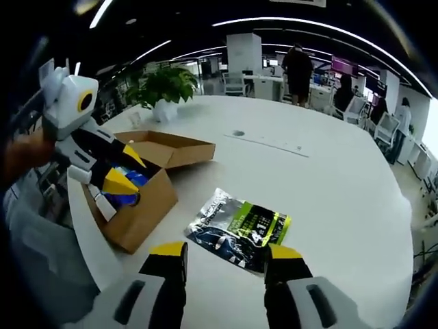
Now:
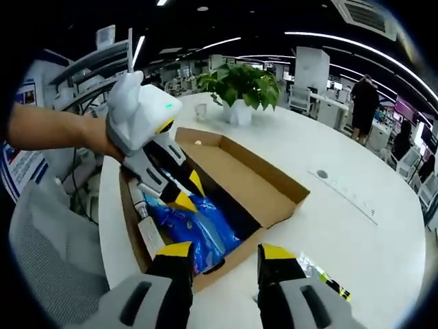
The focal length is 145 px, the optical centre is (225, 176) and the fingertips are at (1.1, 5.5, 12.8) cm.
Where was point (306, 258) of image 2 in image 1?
[223, 193]
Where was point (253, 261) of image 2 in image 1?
[178, 207]
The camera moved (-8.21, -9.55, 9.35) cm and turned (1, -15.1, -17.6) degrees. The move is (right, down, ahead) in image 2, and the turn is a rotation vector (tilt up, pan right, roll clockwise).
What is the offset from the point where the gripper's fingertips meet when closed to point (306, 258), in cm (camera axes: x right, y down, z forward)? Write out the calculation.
In image 1: (223, 193)
Lens distortion: too large to triangulate
Depth ≈ 19.9 cm
Right of the camera ≈ 14.5 cm
Down from the camera ≈ 14.7 cm
From the fingertips = (right, down, depth) - fingertips = (14.5, 14.7, 19.9) - (1.1, 5.5, 12.8) = (13.4, 9.2, 7.1) cm
Would closing now pinch that exact spot? no
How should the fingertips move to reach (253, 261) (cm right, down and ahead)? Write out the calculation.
In image 1: (178, 207)
Lens distortion: too large to triangulate
Depth ≈ 20.9 cm
Right of the camera ≈ 4.7 cm
Down from the camera ≈ 14.2 cm
From the fingertips = (right, down, depth) - fingertips = (4.7, 14.2, 20.9) - (1.1, 5.5, 12.8) = (3.6, 8.7, 8.1) cm
Would closing now pinch that exact spot? no
